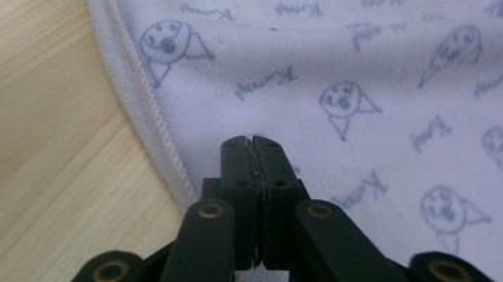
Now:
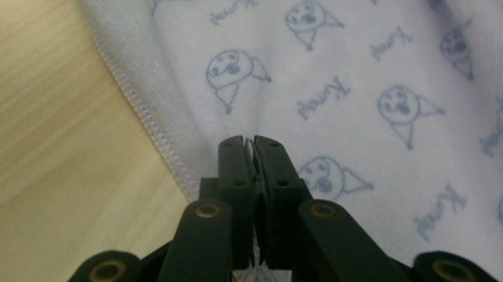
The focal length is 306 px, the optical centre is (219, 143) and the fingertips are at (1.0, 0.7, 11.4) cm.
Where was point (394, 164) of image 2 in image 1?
[326, 152]
